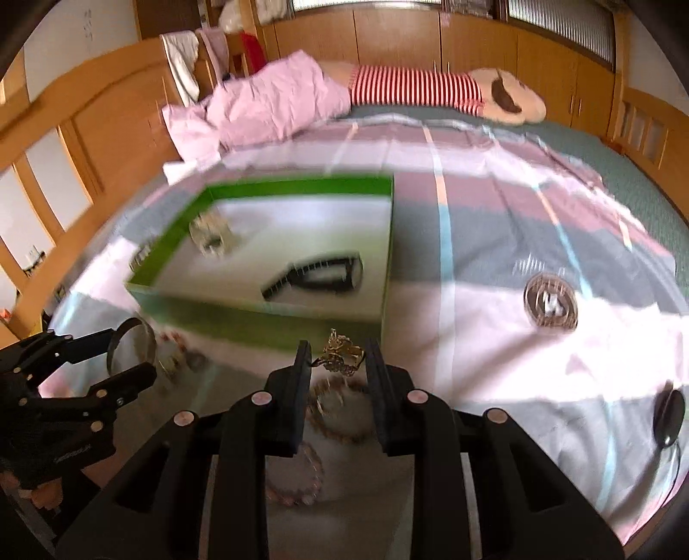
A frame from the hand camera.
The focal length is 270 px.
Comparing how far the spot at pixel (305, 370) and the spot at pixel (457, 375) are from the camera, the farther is the spot at pixel (457, 375).
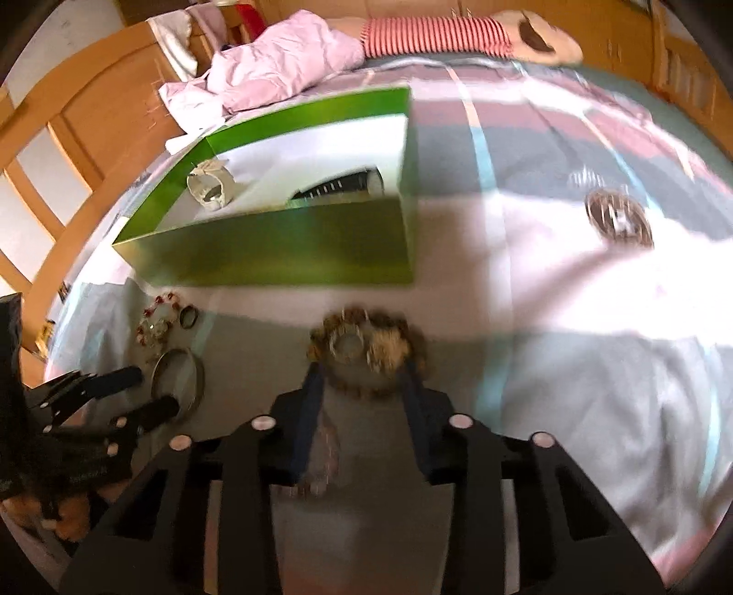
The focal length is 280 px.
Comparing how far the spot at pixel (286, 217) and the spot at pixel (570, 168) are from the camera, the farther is the spot at pixel (570, 168).
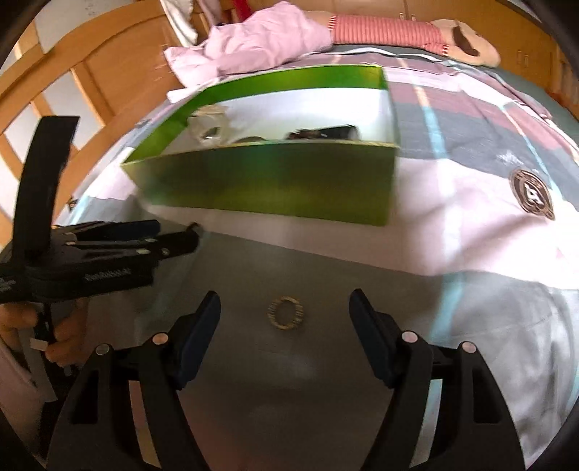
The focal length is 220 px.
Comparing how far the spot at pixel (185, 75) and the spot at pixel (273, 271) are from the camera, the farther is the spot at pixel (185, 75).
